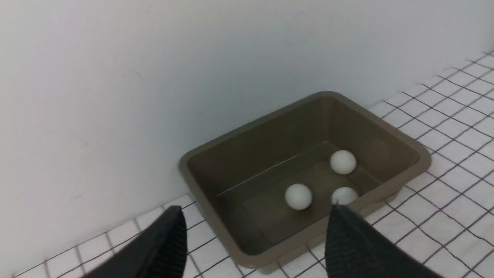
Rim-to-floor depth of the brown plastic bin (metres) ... 0.093
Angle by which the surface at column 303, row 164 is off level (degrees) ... 0
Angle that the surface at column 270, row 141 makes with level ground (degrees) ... 85
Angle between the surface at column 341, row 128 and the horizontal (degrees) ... 83
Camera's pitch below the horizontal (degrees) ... 40
